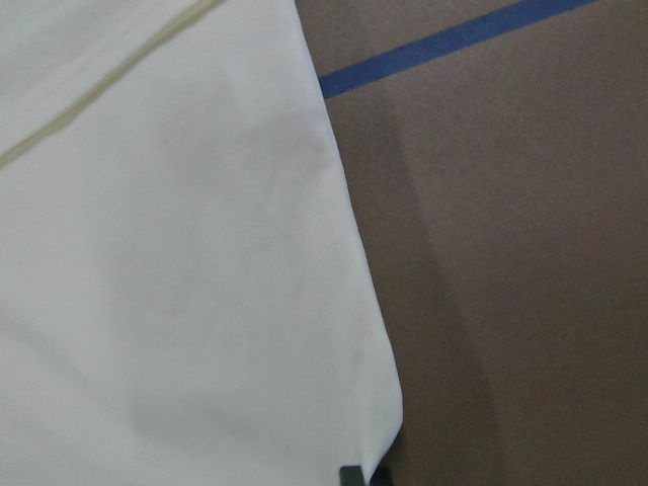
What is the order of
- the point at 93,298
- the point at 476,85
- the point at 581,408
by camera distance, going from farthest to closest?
1. the point at 93,298
2. the point at 476,85
3. the point at 581,408

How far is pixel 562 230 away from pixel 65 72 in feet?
0.749

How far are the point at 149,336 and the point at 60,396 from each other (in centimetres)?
4.9

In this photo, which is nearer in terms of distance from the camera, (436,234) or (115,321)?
(436,234)

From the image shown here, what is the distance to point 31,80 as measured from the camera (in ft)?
0.741

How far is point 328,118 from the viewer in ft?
0.616

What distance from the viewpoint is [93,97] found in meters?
0.216

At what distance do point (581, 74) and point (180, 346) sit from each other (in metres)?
0.187

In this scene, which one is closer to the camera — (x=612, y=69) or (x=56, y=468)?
(x=612, y=69)

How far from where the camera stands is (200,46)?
0.209 m

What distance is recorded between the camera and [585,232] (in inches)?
6.49

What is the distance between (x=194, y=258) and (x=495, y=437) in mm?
132

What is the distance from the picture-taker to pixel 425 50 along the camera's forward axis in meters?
0.187

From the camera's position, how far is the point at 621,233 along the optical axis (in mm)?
162

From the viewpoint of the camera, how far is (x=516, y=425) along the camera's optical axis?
0.160 m

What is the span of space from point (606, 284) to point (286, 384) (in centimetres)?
12.0

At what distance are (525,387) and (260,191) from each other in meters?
0.122

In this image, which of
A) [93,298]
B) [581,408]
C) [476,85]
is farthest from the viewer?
[93,298]

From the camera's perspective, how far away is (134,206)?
20.3 cm

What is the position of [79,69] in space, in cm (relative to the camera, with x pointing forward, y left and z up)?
(22.0, 11.6, 8.1)

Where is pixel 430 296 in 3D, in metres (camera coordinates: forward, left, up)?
(0.173, -0.039, -0.020)

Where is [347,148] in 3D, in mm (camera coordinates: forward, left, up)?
(189, -9, 38)

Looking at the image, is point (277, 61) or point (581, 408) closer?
point (581, 408)
